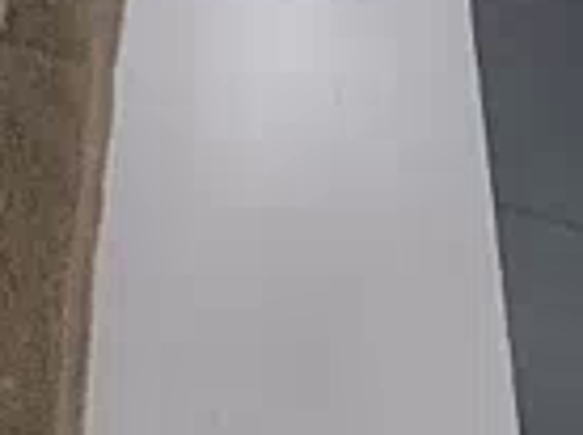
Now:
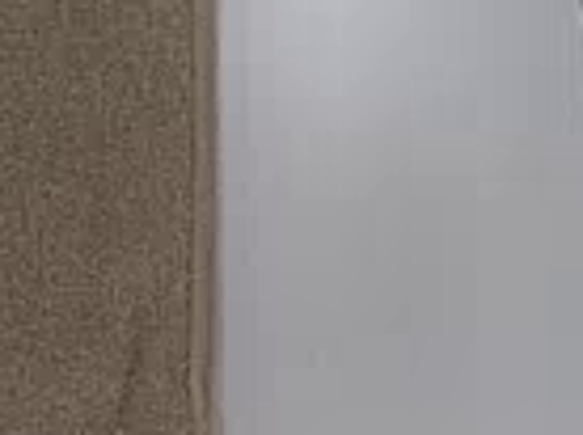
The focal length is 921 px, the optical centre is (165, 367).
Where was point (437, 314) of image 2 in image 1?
[328, 388]
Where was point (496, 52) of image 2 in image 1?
[403, 159]
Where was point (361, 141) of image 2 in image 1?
[276, 226]
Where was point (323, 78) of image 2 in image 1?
[248, 165]
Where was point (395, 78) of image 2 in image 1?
[311, 172]
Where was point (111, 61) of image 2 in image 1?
[59, 131]
